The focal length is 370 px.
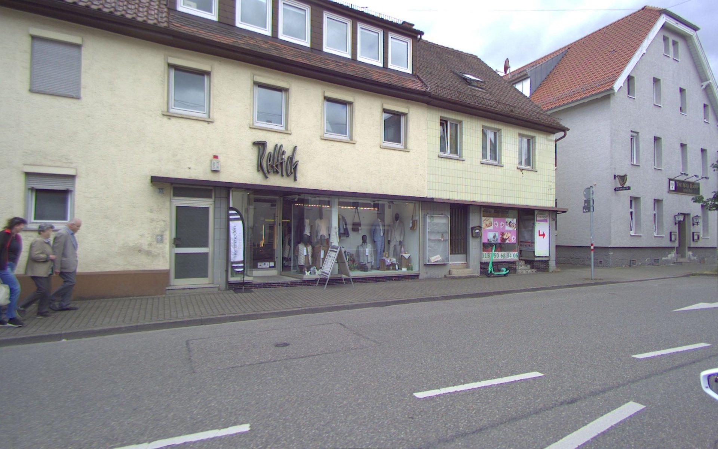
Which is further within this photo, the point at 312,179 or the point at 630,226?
the point at 630,226

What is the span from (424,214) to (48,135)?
32.4 feet

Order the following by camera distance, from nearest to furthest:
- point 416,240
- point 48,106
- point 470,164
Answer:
point 48,106
point 416,240
point 470,164

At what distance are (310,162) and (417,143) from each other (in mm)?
3907

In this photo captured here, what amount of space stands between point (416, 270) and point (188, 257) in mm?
6853

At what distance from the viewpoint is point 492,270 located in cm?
1347

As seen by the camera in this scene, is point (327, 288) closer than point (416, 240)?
Yes

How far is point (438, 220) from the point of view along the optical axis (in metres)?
12.7

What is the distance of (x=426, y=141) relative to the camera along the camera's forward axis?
12.4 meters

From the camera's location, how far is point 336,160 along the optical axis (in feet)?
35.5

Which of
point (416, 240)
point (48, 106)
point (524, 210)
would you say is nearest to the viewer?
point (48, 106)

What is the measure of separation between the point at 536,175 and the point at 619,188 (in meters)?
5.76

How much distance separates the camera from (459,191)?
13195 mm

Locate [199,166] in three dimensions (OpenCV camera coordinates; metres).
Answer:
(-3.99, -1.43, 9.04)

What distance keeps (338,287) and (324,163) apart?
11.5 ft

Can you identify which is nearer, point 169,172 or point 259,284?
point 169,172

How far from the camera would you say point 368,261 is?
12.5m

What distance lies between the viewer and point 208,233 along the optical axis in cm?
926

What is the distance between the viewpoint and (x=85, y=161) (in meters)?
7.99

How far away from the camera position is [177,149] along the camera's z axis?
28.9 feet

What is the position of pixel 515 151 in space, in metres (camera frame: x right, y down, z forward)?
(6.20, -2.93, 14.86)

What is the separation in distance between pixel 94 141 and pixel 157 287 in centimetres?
337

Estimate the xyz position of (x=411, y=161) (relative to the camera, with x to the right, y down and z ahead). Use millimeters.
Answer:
(1656, -2105, 12169)
